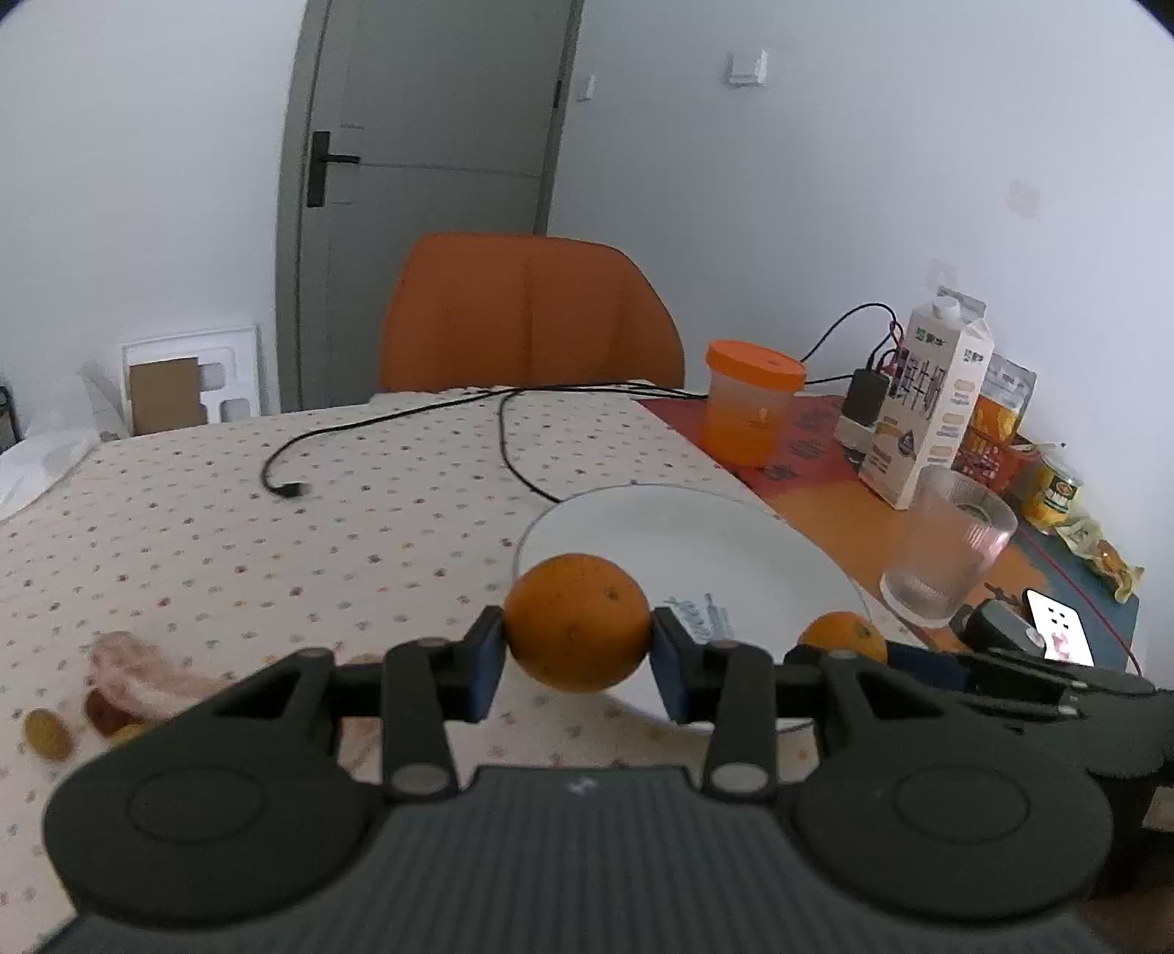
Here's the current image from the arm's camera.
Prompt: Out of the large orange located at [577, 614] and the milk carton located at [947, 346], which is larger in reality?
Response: the milk carton

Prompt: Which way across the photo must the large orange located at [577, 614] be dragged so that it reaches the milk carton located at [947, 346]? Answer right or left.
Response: right

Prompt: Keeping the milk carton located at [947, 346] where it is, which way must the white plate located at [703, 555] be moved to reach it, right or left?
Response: right

